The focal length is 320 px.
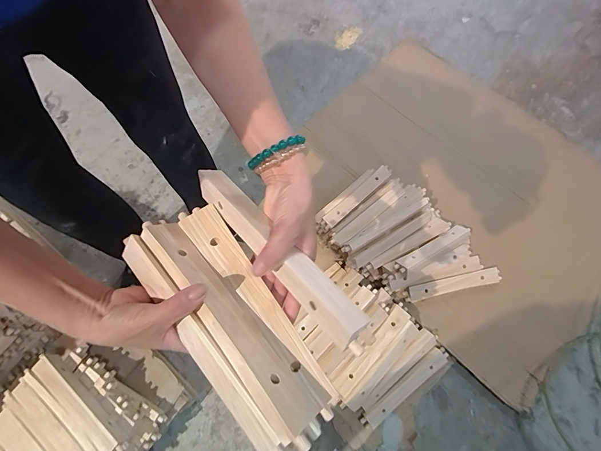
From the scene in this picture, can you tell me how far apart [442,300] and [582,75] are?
0.98 meters

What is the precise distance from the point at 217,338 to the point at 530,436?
2.846 ft

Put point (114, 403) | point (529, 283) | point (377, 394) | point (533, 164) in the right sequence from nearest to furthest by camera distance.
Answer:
point (114, 403)
point (377, 394)
point (529, 283)
point (533, 164)

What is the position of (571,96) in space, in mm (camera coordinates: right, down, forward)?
(926, -440, 1106)

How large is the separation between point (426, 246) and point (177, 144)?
650mm

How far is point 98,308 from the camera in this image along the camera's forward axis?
1.011 feet

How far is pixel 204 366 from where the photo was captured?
30.8 centimetres

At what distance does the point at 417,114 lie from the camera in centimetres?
108.6

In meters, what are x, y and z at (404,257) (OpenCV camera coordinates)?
(0.257, 0.080, 0.798)

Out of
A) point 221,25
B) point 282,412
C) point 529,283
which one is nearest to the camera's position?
point 282,412

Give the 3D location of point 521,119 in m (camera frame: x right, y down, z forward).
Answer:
(0.726, -0.349, 1.065)

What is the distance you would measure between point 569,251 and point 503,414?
0.49 m

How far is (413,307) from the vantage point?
2.839 ft

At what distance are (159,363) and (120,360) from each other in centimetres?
9.2

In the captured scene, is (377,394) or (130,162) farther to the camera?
(130,162)

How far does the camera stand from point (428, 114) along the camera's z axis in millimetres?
1077

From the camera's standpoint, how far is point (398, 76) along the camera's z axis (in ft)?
3.75

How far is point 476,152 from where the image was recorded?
1.04 metres

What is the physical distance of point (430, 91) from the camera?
1102 millimetres

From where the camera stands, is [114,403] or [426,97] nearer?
[114,403]

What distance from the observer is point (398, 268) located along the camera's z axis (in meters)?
0.78

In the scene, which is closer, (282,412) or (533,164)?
(282,412)

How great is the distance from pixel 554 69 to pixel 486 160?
0.48 meters
